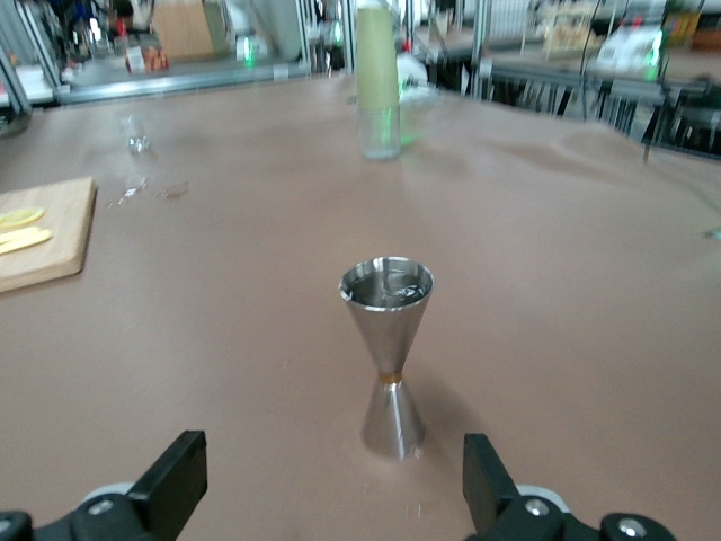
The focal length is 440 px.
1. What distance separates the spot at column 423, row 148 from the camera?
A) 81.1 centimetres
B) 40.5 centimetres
A)
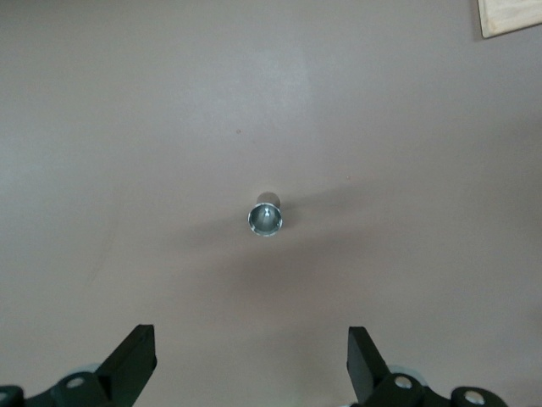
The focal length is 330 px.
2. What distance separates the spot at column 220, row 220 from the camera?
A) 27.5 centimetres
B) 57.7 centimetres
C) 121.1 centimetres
B)
